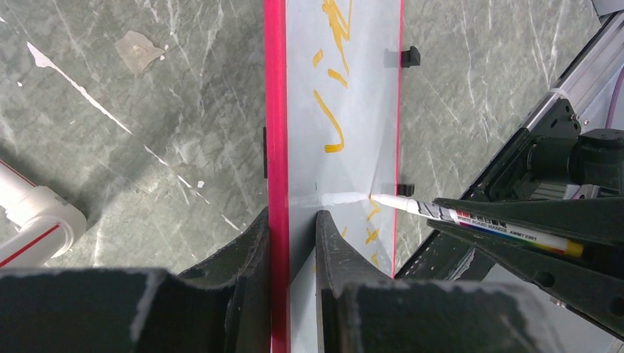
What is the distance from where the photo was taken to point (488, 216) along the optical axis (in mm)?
192

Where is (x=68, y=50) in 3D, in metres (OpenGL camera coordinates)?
(-0.202, 0.107, -0.262)

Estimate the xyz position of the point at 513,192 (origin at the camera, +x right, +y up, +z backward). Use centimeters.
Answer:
(29.4, -2.0, -45.7)

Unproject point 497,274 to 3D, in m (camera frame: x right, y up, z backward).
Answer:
(0.279, -0.144, -0.470)

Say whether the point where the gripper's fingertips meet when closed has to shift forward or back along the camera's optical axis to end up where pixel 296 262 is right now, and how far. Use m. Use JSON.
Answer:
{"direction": "back", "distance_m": 0.025}

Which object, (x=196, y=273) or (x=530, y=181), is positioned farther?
(x=530, y=181)

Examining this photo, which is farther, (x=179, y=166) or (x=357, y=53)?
(x=179, y=166)

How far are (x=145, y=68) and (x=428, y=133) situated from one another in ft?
1.059

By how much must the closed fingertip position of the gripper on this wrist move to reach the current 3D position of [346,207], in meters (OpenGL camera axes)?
(0.027, 0.000, -0.040)

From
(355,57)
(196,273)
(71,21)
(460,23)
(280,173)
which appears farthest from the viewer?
(460,23)

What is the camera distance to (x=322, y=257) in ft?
0.295

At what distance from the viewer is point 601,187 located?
1.269 feet

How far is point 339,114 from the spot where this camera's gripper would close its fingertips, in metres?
0.059

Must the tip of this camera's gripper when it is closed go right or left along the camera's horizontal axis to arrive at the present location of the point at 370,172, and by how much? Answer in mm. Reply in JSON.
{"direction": "right", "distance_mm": 52}

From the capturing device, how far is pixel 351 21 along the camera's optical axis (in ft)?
0.587

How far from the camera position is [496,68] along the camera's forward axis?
42.7cm

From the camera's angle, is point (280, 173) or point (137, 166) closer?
point (280, 173)

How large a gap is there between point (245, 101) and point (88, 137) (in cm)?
14.1

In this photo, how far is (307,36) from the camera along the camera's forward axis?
0.125 metres

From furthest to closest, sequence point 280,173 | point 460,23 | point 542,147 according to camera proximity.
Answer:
point 542,147, point 460,23, point 280,173

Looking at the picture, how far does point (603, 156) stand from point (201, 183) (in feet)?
1.449

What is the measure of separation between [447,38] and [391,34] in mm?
140

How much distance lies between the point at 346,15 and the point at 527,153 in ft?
1.349

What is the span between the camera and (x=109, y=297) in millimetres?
33

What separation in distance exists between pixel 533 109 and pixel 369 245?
384 mm

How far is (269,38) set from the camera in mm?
105

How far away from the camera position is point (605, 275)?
13.9 centimetres
